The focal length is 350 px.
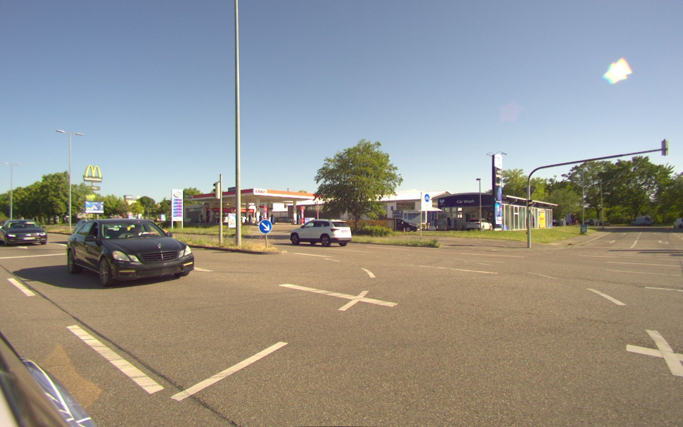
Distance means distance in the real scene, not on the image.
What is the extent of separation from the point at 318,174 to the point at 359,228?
1539cm

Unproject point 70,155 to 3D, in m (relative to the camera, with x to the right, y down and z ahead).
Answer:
(-27.76, -5.79, 37.09)

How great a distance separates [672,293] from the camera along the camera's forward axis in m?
6.88

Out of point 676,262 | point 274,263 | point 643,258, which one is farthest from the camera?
point 643,258

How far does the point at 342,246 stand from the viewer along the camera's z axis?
1974 centimetres

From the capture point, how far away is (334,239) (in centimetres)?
2014

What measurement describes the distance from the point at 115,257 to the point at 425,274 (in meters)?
7.63

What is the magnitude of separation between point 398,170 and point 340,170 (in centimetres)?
601

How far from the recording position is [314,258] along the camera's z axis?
13.0m

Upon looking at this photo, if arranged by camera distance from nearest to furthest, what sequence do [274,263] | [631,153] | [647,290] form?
[647,290] → [274,263] → [631,153]

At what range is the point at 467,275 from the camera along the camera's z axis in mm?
9114

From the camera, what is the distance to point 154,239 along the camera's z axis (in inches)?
373

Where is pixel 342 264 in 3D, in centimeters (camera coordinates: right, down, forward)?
(21, 162, 1142)

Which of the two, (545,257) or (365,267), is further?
(545,257)

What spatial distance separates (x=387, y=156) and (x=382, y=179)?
11.3 feet

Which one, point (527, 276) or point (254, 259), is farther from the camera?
point (254, 259)

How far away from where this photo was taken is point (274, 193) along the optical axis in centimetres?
6078

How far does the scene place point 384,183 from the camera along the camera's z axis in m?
32.5

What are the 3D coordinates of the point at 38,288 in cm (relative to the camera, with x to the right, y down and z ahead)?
(-646, 161, 770)

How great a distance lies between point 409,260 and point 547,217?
52.7 meters

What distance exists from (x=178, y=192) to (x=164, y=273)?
54028mm

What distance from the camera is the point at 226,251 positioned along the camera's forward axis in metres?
15.7
